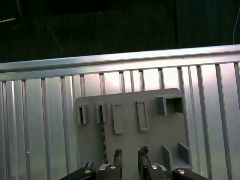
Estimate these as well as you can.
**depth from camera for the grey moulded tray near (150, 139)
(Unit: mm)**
Relative to the camera, the grey moulded tray near (150, 139) sits at a depth of 288 mm.

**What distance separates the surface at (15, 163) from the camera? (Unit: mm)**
In this image, the depth of the surface at (15, 163) is roughly 290 mm.

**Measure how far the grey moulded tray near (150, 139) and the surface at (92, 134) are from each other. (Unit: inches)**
In the real scene, the grey moulded tray near (150, 139) and the surface at (92, 134) are separated by 4.4 in, point to point.

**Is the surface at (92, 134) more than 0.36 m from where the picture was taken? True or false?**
False.

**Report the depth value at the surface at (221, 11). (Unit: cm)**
The surface at (221, 11) lies at roughly 116.9 cm from the camera.

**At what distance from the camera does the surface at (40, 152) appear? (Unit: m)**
The distance between the lens and the surface at (40, 152) is 0.291 m.

